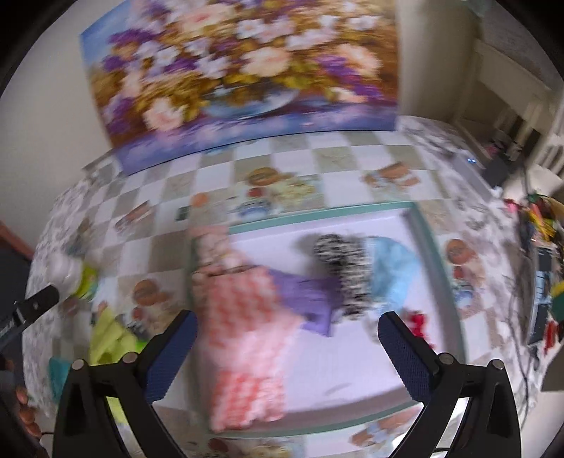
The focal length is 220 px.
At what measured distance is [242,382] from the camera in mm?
178

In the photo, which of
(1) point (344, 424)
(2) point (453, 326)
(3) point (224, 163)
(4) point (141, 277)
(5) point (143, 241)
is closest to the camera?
(1) point (344, 424)

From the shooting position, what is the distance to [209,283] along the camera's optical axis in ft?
0.664

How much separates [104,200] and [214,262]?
1.233ft

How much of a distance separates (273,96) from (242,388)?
414 millimetres

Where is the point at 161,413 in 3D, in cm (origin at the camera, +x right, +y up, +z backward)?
(-15.8, -21.0, -18.0)

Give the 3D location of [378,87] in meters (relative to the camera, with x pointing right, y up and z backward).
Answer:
(0.167, 0.290, -0.285)

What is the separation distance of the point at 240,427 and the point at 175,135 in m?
0.462

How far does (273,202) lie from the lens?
0.964ft

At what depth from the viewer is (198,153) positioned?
14.30 inches

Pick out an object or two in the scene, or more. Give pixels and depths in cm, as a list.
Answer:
- purple cloth (306, 299): 21.7 cm
- large flower painting (246, 70): 26.2 cm
- light blue cloth (391, 267): 21.4 cm

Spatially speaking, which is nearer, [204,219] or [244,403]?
[244,403]

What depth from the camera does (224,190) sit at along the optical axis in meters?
0.313

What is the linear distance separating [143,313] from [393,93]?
21.63 inches

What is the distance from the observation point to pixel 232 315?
0.181 m

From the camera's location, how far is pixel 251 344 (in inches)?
7.09

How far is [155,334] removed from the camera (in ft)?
0.749

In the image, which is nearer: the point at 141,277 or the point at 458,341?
the point at 458,341
